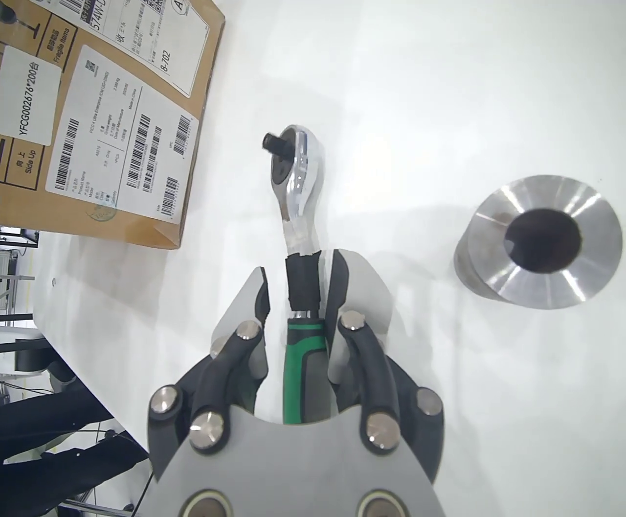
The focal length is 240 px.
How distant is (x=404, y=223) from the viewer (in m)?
0.129

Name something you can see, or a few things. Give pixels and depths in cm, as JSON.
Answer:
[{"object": "ratchet wrench", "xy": [297, 161], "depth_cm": 14.1}, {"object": "counter", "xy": [416, 97], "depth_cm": 12.9}, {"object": "metal cylinder", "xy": [533, 243], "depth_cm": 6.5}]

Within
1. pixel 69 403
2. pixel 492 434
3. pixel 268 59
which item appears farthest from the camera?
pixel 69 403

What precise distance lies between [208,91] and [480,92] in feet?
0.758

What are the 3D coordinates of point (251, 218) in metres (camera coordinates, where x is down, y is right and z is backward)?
(-0.028, -0.044, -0.184)

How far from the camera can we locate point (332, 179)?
0.497 ft

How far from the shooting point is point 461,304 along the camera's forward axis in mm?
113

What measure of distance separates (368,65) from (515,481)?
0.237m

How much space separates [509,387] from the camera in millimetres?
101

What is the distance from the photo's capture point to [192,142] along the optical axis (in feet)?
0.714

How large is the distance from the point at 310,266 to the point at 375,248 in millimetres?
39

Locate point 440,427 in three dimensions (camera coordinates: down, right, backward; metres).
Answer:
(0.046, 0.035, -0.061)

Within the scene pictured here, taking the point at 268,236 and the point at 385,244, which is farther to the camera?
the point at 268,236

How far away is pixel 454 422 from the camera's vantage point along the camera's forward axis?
0.111 meters

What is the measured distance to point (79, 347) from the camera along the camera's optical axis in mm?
335

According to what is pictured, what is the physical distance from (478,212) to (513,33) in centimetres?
12.0

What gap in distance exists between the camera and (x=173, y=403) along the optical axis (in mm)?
66

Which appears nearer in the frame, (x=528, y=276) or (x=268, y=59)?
(x=528, y=276)
